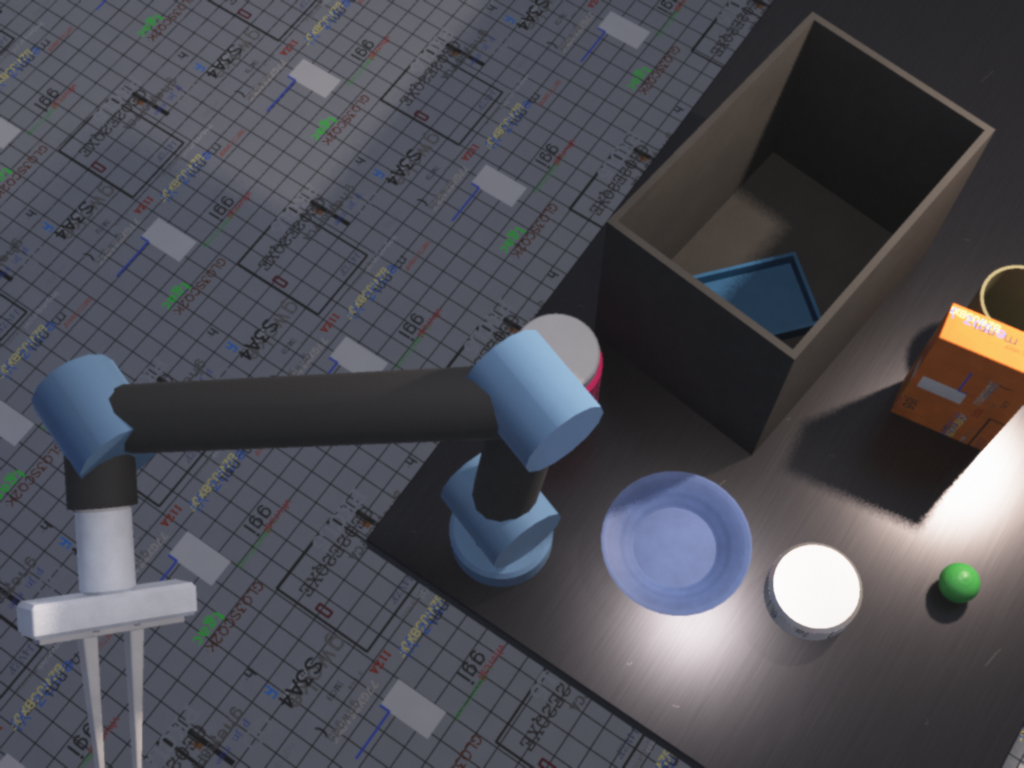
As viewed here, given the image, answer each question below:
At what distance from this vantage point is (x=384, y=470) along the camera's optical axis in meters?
2.03

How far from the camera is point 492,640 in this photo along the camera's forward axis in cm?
192.3

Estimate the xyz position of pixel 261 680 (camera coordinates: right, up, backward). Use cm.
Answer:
(-35.7, -42.3, -190.1)

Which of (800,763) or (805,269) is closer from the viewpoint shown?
(800,763)

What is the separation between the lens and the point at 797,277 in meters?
1.36

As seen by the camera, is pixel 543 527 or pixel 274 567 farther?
pixel 274 567

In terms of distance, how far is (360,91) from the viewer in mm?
2316

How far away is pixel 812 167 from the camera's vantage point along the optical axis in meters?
1.41

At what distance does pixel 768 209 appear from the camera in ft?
4.61

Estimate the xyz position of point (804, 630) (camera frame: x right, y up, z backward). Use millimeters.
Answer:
(262, -221, -1193)

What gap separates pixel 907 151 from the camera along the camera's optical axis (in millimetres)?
1279

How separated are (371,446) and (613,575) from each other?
0.88m

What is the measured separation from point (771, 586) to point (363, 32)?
1498mm

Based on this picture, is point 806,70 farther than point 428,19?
No

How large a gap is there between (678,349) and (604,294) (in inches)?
3.50

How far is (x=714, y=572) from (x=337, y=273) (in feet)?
3.61

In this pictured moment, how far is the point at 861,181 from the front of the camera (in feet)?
4.47
